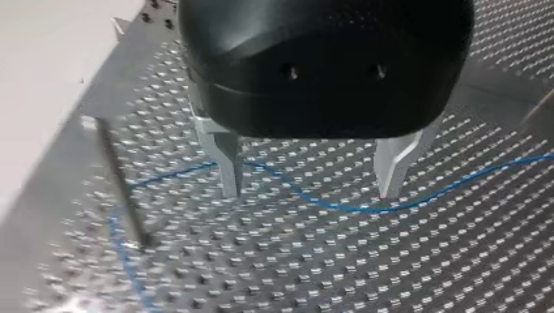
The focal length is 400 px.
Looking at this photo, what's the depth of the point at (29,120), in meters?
0.410
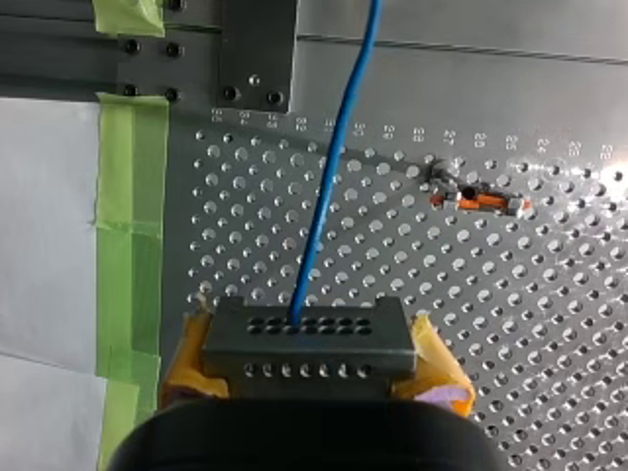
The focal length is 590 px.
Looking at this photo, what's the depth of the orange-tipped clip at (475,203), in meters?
0.248
